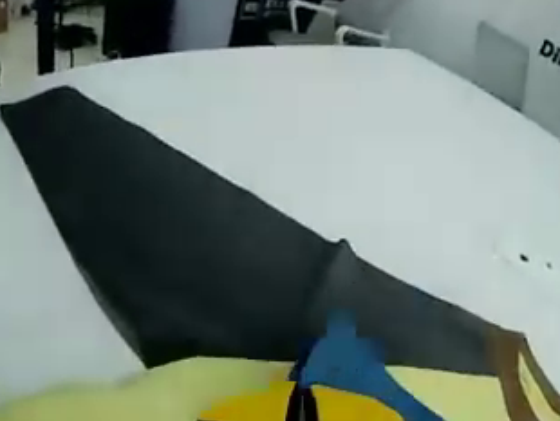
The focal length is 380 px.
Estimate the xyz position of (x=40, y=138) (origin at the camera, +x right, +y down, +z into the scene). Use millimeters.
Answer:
(-199, -60, 268)

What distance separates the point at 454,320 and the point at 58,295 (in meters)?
0.231

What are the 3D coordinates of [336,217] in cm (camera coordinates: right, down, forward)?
(4.1, 0.5, 27.6)

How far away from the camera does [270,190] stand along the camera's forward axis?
0.927 feet

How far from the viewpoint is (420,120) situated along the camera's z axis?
0.481 m

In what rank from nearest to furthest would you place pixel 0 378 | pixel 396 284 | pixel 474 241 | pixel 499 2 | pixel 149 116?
pixel 0 378
pixel 396 284
pixel 474 241
pixel 149 116
pixel 499 2

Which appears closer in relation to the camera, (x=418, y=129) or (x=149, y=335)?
(x=149, y=335)

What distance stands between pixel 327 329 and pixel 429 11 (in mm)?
2430

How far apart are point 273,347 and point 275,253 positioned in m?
0.066

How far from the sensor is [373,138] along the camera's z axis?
0.398 meters

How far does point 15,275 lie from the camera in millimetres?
174

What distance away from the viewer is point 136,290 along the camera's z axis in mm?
185

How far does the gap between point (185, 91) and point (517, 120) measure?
0.661m

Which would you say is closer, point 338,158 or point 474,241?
point 474,241

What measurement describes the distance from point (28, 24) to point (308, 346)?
13.789 ft

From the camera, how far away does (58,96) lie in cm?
32.1

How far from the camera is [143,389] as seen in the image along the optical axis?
141 mm

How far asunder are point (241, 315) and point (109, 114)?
23.2cm

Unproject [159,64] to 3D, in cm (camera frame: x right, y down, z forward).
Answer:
(-15.2, -18.4, 43.8)

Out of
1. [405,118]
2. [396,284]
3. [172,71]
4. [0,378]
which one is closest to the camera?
[0,378]

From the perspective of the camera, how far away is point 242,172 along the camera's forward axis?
29.2 centimetres

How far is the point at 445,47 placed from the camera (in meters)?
2.082
